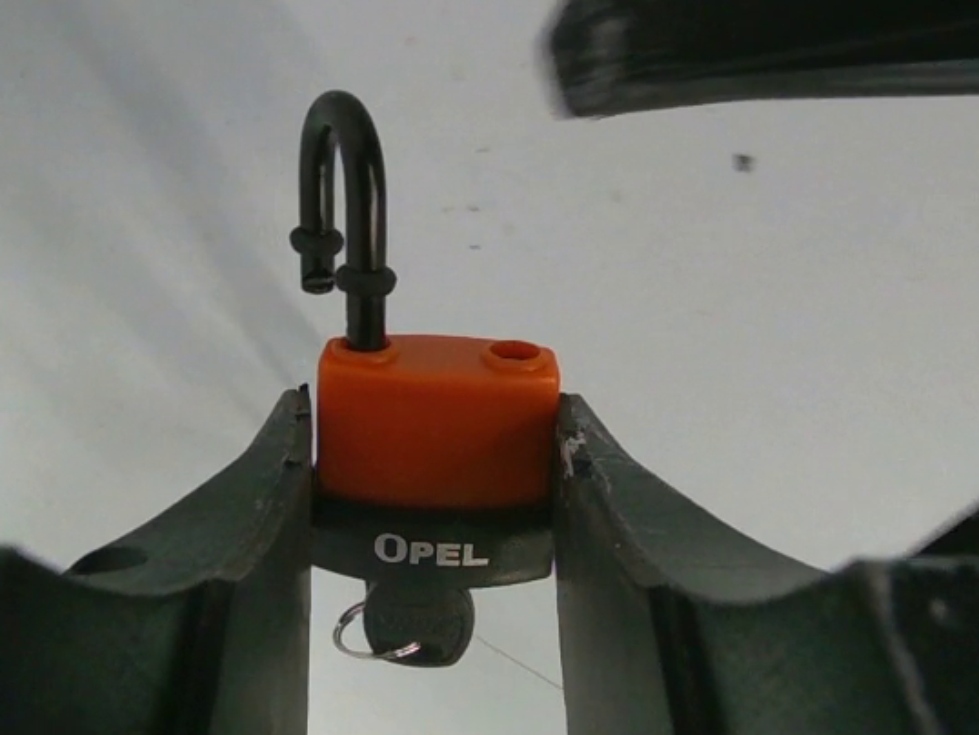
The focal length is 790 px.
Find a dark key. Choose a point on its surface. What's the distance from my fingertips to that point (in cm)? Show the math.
Where the fingertips would meet: pixel (452, 412), depth ≈ 14.9 cm
Dark key: pixel (424, 615), depth ≈ 12.9 cm
Forward = object depth - fingertip depth = 12.9 - 14.9 = -2.0 cm
Right of the fingertips ≈ -0.4 cm
Down from the fingertips ≈ 3.1 cm
Total distance = √(forward² + right² + down²) = √((-2.0)² + (-0.4)² + 3.1²) = 3.7 cm
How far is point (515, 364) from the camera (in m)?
0.132
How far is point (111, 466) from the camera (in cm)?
25.1
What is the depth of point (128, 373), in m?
0.248
